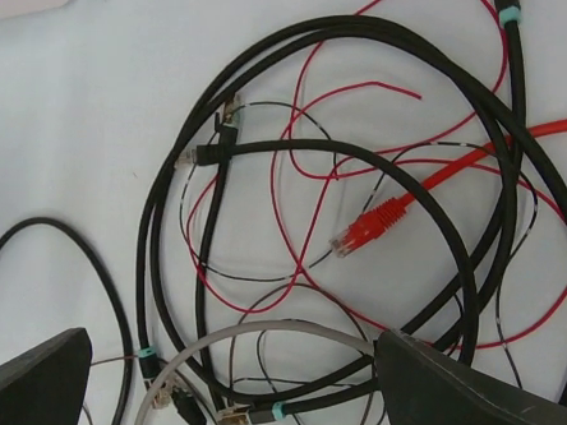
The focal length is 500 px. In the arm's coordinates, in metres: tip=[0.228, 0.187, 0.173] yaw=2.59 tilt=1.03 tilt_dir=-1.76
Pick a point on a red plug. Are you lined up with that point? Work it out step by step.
Red plug: pixel (373, 223)
Spot straight below the gripper: (375, 322)
Error right in the image ≈ 0.005 m
Error up in the image ≈ 0.053 m
Image right, in the arm's axes = (cos(yaw), sin(yaw)) = (cos(2.59), sin(2.59)) = (-0.852, 0.524)
Image up, in the arm's axes = (-sin(yaw), cos(yaw)) = (-0.524, -0.852)
Move = error right × image right + error up × image up = 0.005 × (-0.852, 0.524) + 0.053 × (-0.524, -0.852) = (-0.032, -0.043) m
Goal = tip + move = (0.228, 0.187) + (-0.032, -0.043) = (0.196, 0.144) m
Distance to move = √((-0.032)² + (-0.043)²) = 0.054 m
Lined up (within 0.02 m)? 0.054 ≥ 0.02, so no
